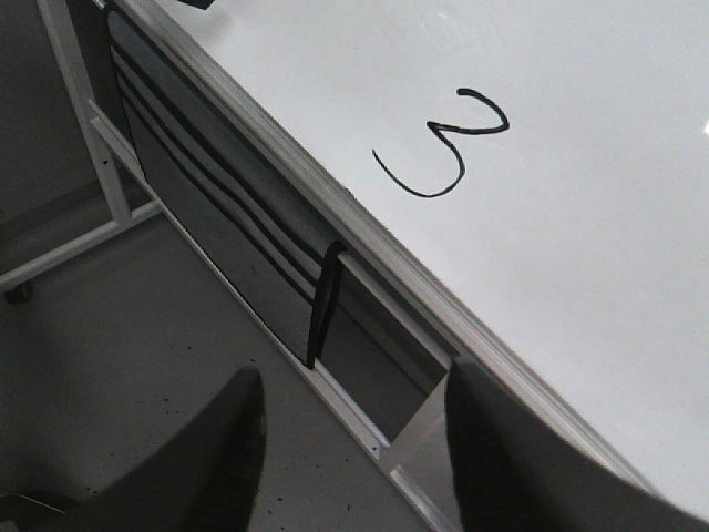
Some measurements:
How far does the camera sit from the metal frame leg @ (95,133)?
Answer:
approximately 96.3 cm
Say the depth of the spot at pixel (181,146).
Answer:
approximately 60.8 cm
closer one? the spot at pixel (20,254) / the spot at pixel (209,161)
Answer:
the spot at pixel (209,161)
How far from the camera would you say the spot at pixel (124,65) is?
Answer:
approximately 62.5 cm
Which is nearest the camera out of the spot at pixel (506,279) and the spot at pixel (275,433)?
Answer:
the spot at pixel (506,279)
